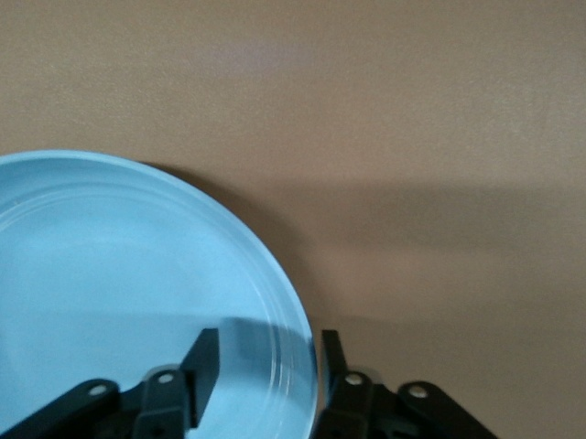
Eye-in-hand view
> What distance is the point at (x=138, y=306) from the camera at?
Close to 166 mm.
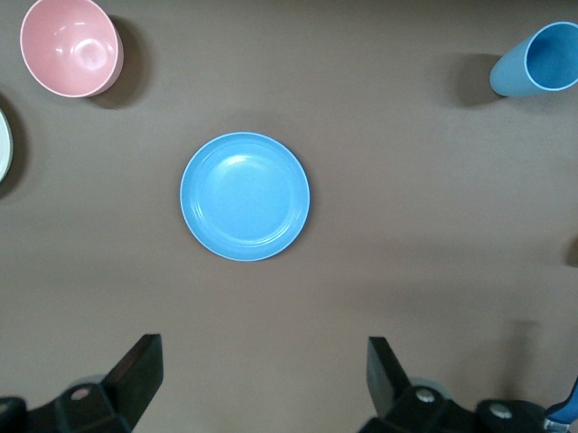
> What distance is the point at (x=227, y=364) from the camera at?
Close to 604 mm.
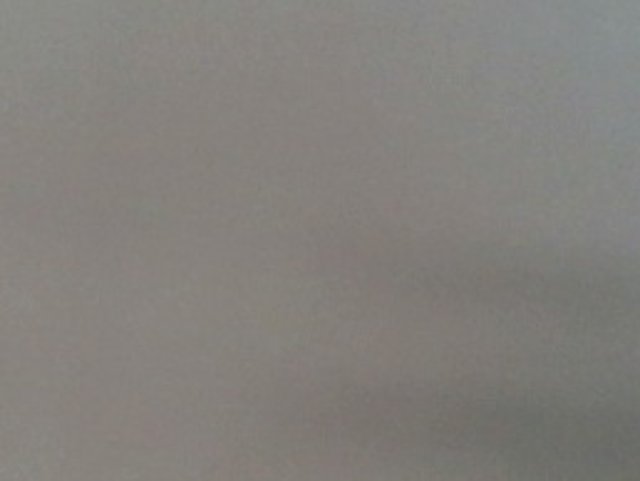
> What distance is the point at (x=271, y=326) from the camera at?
Close to 593 mm.
